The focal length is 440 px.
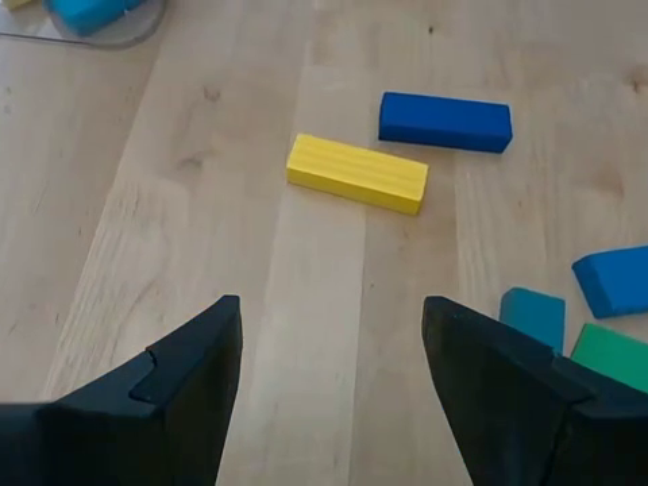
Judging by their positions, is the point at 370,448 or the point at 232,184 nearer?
the point at 370,448

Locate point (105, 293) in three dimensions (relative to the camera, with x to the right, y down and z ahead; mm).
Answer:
(-107, 25, 207)

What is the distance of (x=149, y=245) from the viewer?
220 mm

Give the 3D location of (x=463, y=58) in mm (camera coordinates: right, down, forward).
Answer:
(89, -118, 287)

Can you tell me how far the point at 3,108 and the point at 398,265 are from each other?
0.250 m

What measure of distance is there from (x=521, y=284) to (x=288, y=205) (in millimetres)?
124

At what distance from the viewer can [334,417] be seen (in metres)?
0.191

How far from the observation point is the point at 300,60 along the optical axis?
0.917 feet

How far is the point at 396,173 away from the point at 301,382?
115mm

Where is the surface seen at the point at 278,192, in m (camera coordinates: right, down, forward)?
(-0.025, -0.027, 0.237)

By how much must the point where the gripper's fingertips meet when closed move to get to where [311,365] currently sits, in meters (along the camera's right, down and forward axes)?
(-0.008, 0.036, 0.090)

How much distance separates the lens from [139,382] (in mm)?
63

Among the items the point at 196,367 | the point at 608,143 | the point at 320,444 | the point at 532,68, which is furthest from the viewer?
the point at 532,68

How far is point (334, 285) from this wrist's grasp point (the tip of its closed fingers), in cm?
10.7

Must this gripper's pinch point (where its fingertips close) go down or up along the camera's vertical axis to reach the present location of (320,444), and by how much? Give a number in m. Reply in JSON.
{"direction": "down", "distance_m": 0.066}

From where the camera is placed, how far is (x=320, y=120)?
26.0cm

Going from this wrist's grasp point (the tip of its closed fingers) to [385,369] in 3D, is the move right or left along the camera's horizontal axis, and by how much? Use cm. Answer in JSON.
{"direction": "right", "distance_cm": 2.5}

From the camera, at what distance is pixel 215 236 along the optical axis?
0.224 meters

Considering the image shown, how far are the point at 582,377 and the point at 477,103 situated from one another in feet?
0.706

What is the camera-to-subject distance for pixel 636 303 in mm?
209

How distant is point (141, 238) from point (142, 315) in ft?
0.136

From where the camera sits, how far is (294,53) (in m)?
0.282

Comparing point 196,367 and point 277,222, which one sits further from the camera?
point 277,222

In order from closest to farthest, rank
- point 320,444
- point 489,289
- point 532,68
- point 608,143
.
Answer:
point 320,444 → point 489,289 → point 608,143 → point 532,68

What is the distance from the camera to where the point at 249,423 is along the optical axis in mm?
188

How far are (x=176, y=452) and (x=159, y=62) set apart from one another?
0.881 ft

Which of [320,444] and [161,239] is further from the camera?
[161,239]
